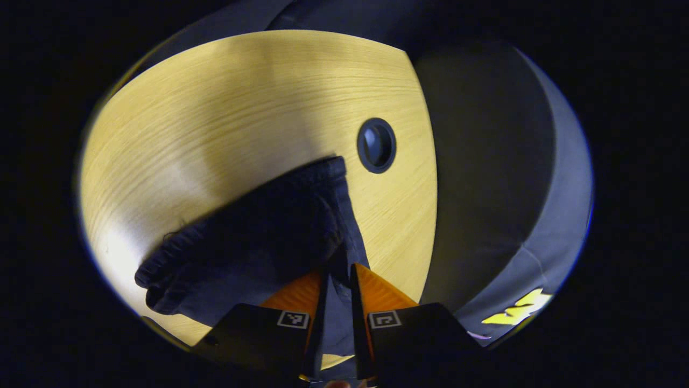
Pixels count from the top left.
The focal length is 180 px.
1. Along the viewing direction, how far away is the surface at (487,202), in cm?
Approximately 20.2 centimeters.
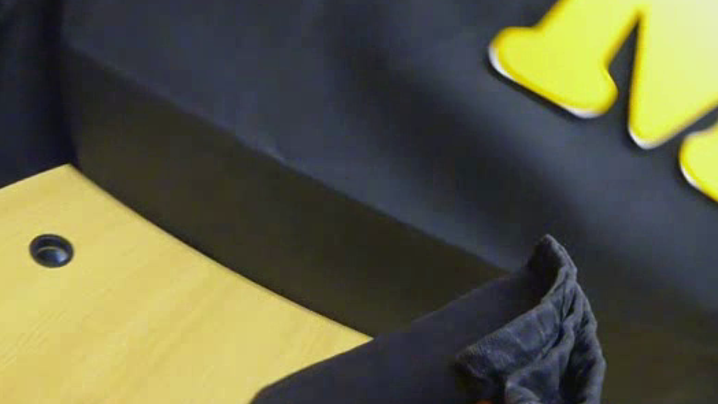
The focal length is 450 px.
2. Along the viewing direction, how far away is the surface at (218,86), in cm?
Approximately 39.9 centimeters.
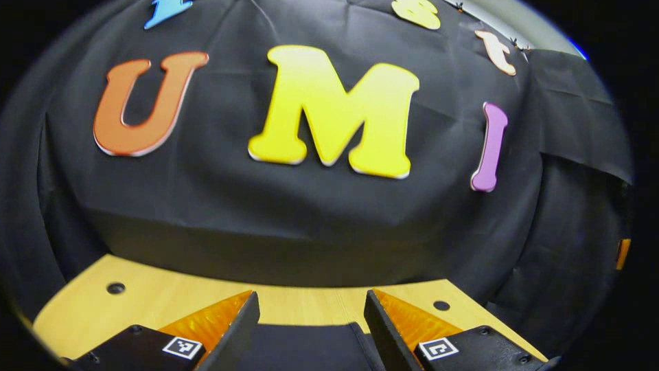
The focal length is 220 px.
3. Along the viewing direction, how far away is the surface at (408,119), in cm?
Approximately 46.2 centimeters.
